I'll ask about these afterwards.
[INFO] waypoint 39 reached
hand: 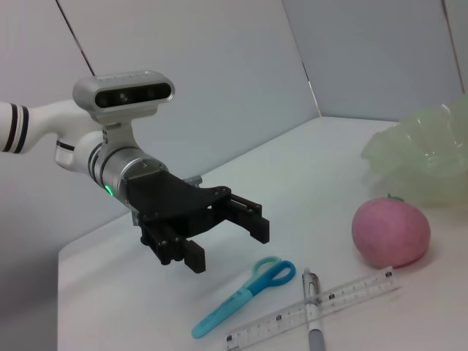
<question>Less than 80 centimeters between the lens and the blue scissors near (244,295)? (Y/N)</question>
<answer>Y.</answer>
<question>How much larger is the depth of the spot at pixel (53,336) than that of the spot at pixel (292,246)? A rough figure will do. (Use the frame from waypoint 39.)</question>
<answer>Approximately 34 centimeters.</answer>
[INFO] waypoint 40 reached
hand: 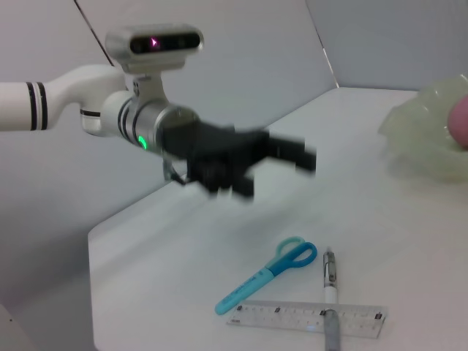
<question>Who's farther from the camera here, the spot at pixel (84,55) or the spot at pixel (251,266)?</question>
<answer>The spot at pixel (84,55).</answer>
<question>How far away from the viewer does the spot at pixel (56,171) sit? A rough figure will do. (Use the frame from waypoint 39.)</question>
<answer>Approximately 80 centimeters.</answer>
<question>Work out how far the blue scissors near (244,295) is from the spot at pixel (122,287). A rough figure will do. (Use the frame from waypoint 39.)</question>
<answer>Approximately 21 centimeters.</answer>
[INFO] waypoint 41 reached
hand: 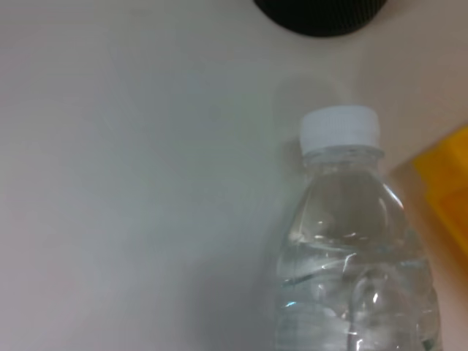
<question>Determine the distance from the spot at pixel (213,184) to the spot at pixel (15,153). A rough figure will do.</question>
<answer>Approximately 9 centimeters.</answer>
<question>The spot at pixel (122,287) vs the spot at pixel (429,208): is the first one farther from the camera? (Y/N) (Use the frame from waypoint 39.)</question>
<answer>Y.</answer>
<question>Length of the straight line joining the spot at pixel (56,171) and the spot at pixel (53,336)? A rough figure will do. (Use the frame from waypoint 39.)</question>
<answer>Approximately 31 centimeters.</answer>
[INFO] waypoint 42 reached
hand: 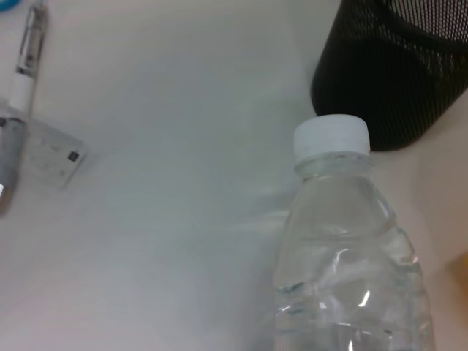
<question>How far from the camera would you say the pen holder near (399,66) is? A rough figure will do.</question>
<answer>Approximately 21 centimeters.</answer>
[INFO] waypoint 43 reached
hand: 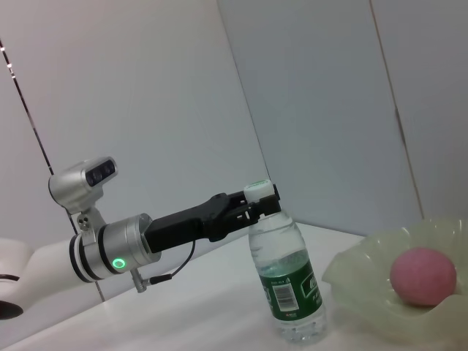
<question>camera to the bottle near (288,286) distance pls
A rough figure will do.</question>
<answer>Approximately 47 centimeters.</answer>
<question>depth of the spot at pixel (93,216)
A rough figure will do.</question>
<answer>Approximately 51 centimeters.</answer>
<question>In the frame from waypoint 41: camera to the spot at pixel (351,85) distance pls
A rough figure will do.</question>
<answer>Approximately 22 centimeters.</answer>
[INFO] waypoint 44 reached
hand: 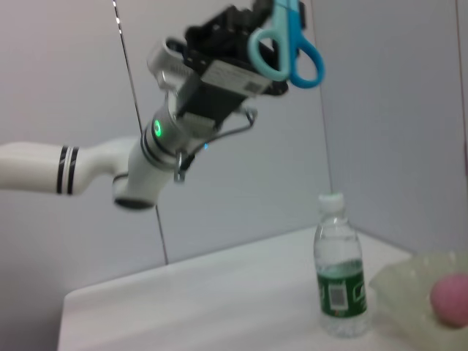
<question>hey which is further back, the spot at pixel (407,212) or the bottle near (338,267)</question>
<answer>The spot at pixel (407,212).</answer>
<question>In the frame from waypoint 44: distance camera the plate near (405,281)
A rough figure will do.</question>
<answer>Approximately 61 centimeters.</answer>
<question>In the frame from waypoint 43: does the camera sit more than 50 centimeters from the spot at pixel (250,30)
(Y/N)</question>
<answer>Y.</answer>
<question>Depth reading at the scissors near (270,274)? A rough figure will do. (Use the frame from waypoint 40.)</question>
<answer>Approximately 46 centimeters.</answer>
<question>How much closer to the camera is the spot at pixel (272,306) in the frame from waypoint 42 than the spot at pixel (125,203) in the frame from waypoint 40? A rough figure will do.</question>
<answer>64 centimeters.</answer>
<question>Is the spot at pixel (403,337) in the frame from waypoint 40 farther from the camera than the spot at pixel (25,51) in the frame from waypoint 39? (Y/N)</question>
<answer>N.</answer>
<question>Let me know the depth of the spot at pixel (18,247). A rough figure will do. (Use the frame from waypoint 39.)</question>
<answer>Approximately 80 centimeters.</answer>
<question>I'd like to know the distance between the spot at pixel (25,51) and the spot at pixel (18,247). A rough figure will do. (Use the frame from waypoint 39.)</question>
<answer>Approximately 34 centimeters.</answer>
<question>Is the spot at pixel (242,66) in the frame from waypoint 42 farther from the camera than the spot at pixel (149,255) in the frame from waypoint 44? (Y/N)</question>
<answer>N.</answer>
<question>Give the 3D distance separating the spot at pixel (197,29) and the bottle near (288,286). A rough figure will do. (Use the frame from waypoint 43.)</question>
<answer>Approximately 59 centimeters.</answer>
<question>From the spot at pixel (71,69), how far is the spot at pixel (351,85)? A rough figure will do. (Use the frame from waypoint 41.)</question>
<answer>Approximately 13 centimeters.</answer>
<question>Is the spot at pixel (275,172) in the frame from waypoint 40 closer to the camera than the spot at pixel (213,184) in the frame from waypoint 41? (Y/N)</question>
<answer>N.</answer>
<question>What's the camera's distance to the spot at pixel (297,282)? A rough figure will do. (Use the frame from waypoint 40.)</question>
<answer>Approximately 44 centimeters.</answer>
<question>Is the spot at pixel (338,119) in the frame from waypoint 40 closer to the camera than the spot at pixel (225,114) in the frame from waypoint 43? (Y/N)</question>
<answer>Y.</answer>
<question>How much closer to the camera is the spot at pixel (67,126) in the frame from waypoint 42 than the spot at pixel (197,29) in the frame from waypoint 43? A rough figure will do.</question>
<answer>61 centimeters.</answer>
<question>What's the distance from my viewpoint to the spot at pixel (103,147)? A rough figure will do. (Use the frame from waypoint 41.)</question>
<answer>Approximately 20 centimeters.</answer>
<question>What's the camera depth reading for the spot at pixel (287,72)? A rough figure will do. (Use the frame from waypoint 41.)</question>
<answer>Approximately 22 centimeters.</answer>
